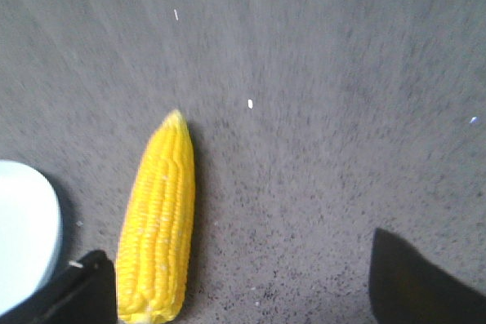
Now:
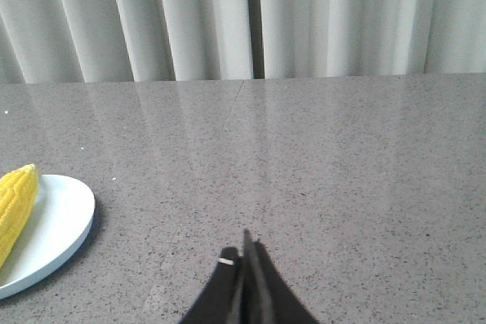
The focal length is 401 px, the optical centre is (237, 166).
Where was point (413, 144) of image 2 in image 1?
[451, 39]
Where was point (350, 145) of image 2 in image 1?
[368, 52]
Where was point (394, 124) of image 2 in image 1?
[423, 6]
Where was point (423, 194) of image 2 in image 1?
[469, 127]
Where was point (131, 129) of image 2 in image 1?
[83, 55]
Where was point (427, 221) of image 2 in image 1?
[478, 173]
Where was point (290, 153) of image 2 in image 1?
[291, 76]
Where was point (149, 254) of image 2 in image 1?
hidden
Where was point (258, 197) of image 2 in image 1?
[259, 156]
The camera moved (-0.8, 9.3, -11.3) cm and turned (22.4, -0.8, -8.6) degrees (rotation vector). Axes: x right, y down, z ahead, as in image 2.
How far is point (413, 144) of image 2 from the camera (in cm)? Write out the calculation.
In image 1: (451, 39)
Lens distortion: small
With the camera's turn undone = (451, 39) rotated by (-22.4, 0.8, 8.6) degrees = (457, 232)
Shift in y = 232 - 144 = 88 px
Pixels from centre = 232 - 166 = 66 px
Depth = (focal length · move down - pixels from centre · move ahead) / shift = (401 · 9.3 - 66 · (-11.3)) / 88 = (3729.3 - (-745.8)) / 88 = 4475.1 / 88 = 50.9 cm
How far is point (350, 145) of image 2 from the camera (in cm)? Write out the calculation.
In image 1: (368, 52)
Lens distortion: small
With the camera's turn undone = (368, 52) rotated by (-22.4, 0.8, 8.6) degrees = (375, 232)
Shift in y = 232 - 145 = 87 px
Pixels from centre = 232 - 166 = 66 px
Depth = (focal length · move down - pixels from centre · move ahead) / shift = (401 · 9.3 - 66 · (-11.3)) / 87 = (3729.3 - (-745.8)) / 87 = 4475.1 / 87 = 51.4 cm
